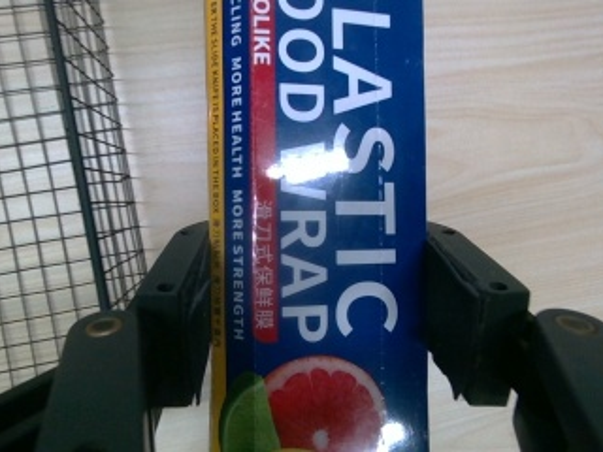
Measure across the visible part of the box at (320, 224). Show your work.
True span ≈ 4.8 cm
Edge pixels: (212, 226), (425, 224)
Apparent span = √((425 − 212)² + (226 − 224)²) = 213 px
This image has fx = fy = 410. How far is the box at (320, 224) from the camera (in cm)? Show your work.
Depth = focal length × true span / apparent span = 410 × 4.8 / 213 = 9.2 cm
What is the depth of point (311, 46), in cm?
9.1
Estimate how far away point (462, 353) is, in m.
0.077
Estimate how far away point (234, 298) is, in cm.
8.6
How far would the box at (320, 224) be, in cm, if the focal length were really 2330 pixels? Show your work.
Depth = focal length × true span / apparent span = 2330 × 4.8 / 213 = 52.5 cm
